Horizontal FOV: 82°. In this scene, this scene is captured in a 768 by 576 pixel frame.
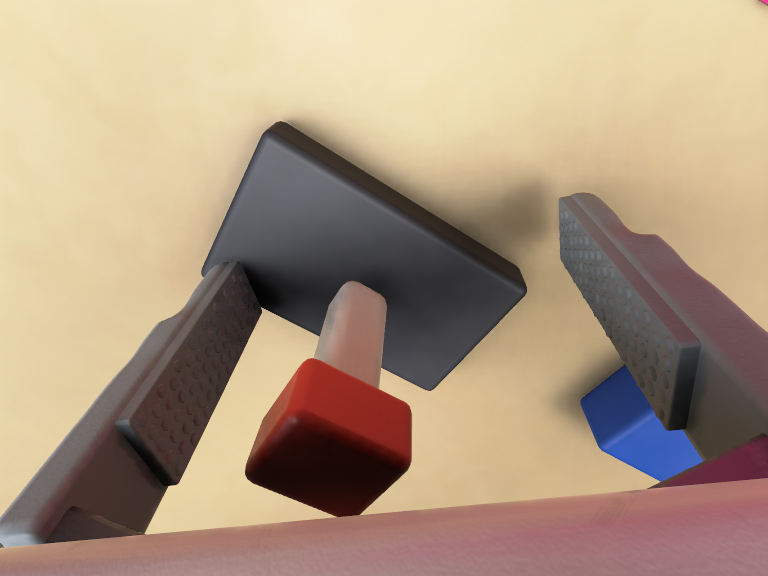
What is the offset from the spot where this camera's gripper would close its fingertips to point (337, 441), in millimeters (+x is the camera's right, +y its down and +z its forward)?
(-13, 38, -63)

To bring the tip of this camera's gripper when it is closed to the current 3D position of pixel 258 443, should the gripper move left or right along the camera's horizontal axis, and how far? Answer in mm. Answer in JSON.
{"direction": "left", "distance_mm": 30}

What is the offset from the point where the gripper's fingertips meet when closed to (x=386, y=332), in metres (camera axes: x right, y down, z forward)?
(-0.003, 0.026, 0.016)

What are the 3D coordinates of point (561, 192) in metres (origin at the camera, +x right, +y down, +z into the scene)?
(0.060, -0.032, 0.148)

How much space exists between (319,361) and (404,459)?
0.086 ft

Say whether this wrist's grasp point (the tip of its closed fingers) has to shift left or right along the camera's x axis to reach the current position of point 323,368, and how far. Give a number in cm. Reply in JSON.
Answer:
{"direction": "left", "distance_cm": 1.7}

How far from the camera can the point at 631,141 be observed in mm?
138

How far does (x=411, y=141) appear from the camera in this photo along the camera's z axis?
142mm

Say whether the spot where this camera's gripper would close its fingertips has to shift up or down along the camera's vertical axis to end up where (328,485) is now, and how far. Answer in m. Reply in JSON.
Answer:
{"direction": "down", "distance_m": 0.050}

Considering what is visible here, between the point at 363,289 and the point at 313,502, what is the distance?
0.201 ft

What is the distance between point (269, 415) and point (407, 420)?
0.100 ft

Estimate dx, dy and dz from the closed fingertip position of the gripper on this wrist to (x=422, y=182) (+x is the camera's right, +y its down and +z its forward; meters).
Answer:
(0.009, -0.027, 0.004)

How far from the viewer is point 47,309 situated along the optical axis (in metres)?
0.189

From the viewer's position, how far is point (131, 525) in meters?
0.090

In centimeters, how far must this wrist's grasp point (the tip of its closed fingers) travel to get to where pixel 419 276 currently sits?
1.0

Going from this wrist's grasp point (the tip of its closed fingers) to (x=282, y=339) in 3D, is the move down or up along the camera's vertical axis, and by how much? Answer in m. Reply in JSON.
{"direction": "down", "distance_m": 0.032}

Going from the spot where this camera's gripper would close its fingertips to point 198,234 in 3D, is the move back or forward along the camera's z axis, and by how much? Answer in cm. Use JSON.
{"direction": "forward", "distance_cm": 1.9}

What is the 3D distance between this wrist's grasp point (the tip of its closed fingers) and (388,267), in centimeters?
0.4

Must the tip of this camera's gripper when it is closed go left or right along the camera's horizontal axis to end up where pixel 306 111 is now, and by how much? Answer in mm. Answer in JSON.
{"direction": "left", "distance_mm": 29}

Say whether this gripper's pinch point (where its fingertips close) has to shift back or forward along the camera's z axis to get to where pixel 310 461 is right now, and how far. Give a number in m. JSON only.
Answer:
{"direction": "back", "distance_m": 0.059}
